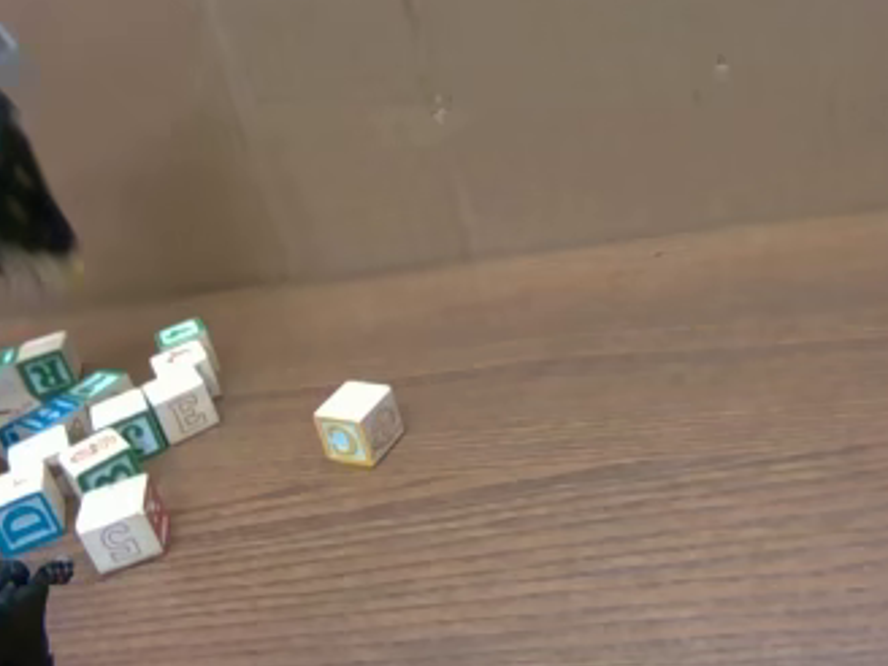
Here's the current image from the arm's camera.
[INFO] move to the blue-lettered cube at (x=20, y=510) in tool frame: 243 mm to the left, 206 mm down and 272 mm forward
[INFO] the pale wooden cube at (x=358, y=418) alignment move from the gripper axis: 76 mm to the left and 166 mm down
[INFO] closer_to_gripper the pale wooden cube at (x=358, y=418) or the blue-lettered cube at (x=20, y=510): the pale wooden cube
